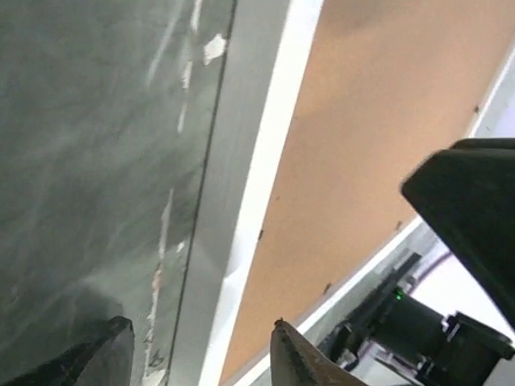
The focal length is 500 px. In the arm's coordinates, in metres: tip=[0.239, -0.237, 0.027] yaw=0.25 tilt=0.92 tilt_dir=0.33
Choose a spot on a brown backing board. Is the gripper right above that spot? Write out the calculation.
Brown backing board: at (411, 42)
Where the gripper would land: (148, 294)
Offset right in the picture ≈ 0.162 m
Offset up in the picture ≈ 0.029 m
Picture right, in the arm's axes = (cos(yaw), sin(yaw)) = (cos(0.25), sin(0.25)) = (0.969, 0.247)
Picture up, in the arm's axes = (-sin(yaw), cos(yaw)) = (-0.247, 0.969)
Move = offset right × picture right + offset up × picture up = 0.162 × (0.969, 0.247) + 0.029 × (-0.247, 0.969) = (0.150, 0.068) m
New position = tip + move = (0.239, -0.237) + (0.150, 0.068) = (0.389, -0.169) m
Distance to move = √(0.150² + 0.068²) = 0.165 m
Lined up (within 0.02 m)? 0.165 ≥ 0.02, so no
